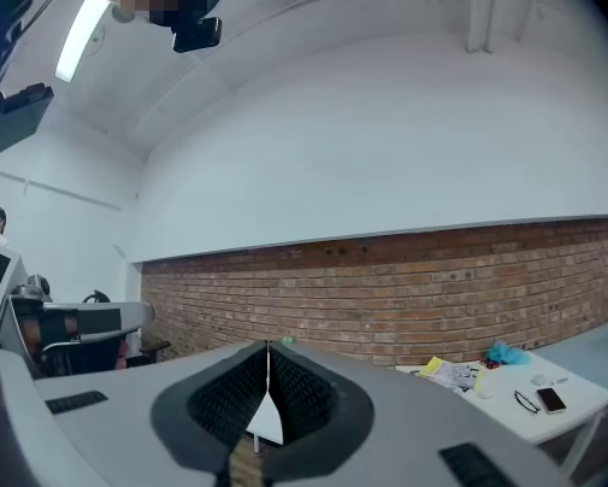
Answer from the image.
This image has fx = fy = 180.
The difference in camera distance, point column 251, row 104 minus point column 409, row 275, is 457 millimeters.
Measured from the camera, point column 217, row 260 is 1303 millimeters away.
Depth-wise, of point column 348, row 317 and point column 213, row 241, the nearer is point column 348, row 317.
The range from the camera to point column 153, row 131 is 1690 millimeters.
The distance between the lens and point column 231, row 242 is 1102 millimeters.
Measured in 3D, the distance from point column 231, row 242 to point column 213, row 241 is 174 millimeters.
